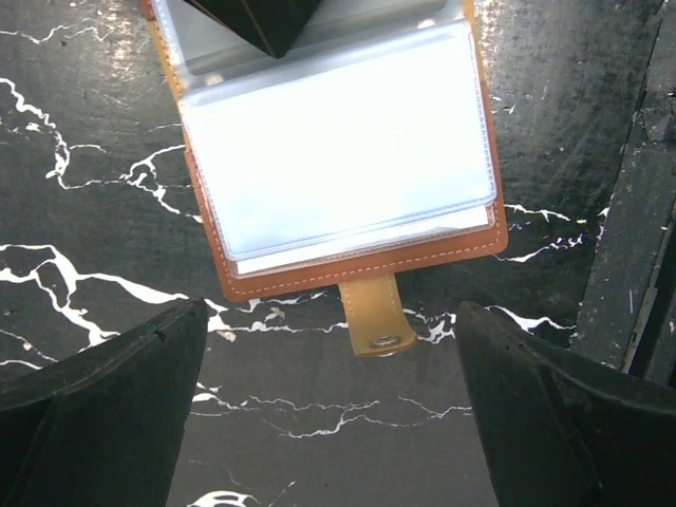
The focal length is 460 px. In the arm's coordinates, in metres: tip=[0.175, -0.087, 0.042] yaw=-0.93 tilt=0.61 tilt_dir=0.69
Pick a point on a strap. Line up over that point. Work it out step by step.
Strap: pixel (371, 316)
Where the gripper would land: (332, 286)
Error right in the image ~ 0.014 m
Error up in the image ~ -0.011 m
Image right, in the arm's axes = (cos(yaw), sin(yaw)) = (cos(-0.93), sin(-0.93)) = (0.598, -0.802)
Image up, in the arm's axes = (-sin(yaw), cos(yaw)) = (0.802, 0.598)
Move = error right * image right + error up * image up = 0.014 * (0.598, -0.802) + (-0.011) * (0.802, 0.598) = (0.000, -0.018) m
New position = tip + move = (0.175, -0.087) + (0.000, -0.018) = (0.175, -0.105) m
Length of the move = sqrt(0.000**2 + (-0.018)**2) = 0.018 m
Lined up before moving (within 0.02 m)? 0.018 < 0.02, so yes
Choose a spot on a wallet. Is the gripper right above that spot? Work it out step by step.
Wallet: pixel (342, 163)
Where the gripper would land: (332, 286)
Error right in the image ~ 0.004 m
Error up in the image ~ 0.047 m
Image right, in the arm's axes = (cos(yaw), sin(yaw)) = (cos(-0.93), sin(-0.93)) = (0.598, -0.802)
Image up, in the arm's axes = (-sin(yaw), cos(yaw)) = (0.802, 0.598)
Move = error right * image right + error up * image up = 0.004 * (0.598, -0.802) + 0.047 * (0.802, 0.598) = (0.040, 0.025) m
New position = tip + move = (0.175, -0.087) + (0.040, 0.025) = (0.215, -0.062) m
Length of the move = sqrt(0.040**2 + 0.025**2) = 0.047 m
Lined up (within 0.02 m)? 0.047 >= 0.02, so no
